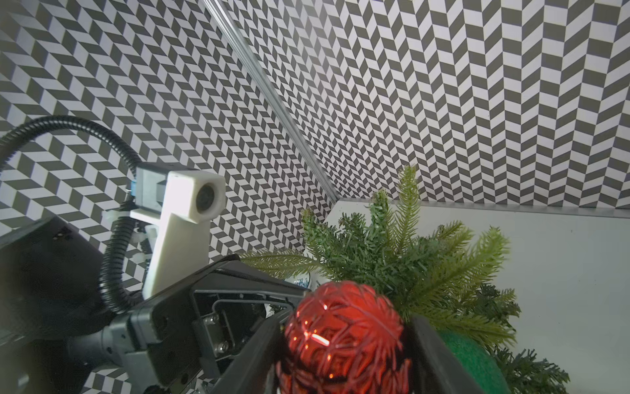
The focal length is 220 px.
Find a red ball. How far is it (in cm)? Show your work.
Position in the image: (344, 326)
Edges: (285, 337), (399, 337)
Apparent size = 399 - 285 = 114 px
Real size ≈ 3.8 cm
Depth = focal length × real size / apparent size = 220 × 3.8 / 114 = 7.3 cm
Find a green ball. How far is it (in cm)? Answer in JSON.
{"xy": [477, 361], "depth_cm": 12.7}
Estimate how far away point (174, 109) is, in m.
0.55
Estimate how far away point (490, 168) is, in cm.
47.6
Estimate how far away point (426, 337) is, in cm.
7.5
